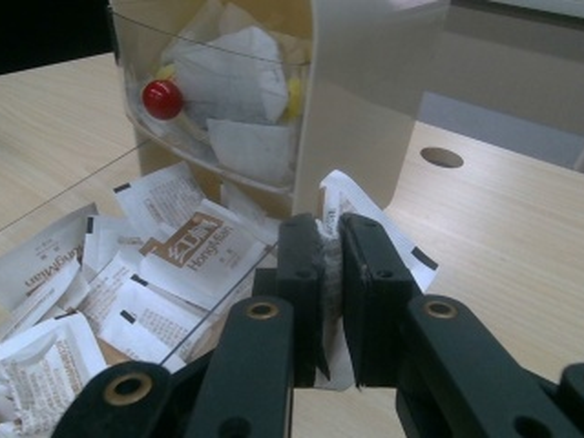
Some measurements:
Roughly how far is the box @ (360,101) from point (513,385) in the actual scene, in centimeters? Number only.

16.6

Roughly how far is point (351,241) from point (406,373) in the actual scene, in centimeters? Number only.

3.1

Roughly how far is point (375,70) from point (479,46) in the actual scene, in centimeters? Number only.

145.4

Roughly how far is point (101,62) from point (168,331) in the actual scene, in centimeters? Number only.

53.7

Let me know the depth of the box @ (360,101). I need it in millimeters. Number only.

197

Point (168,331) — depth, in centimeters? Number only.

18.7

